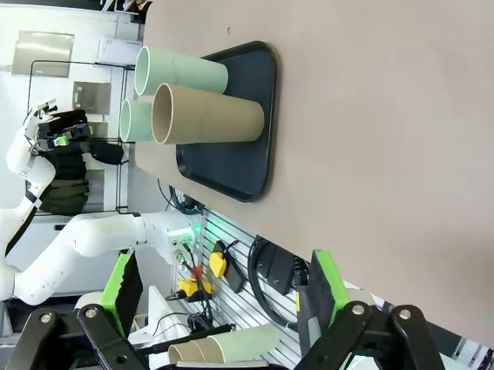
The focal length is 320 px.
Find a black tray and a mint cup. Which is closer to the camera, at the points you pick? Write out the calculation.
Black tray: at (233, 169), depth ≈ 56.3 cm
Mint cup: at (158, 67), depth ≈ 48.8 cm
Compare the depths: 48.8 < 56.3
Closer to the camera: mint cup
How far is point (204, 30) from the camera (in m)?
0.660
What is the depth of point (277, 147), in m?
0.467
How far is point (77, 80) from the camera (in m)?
3.864
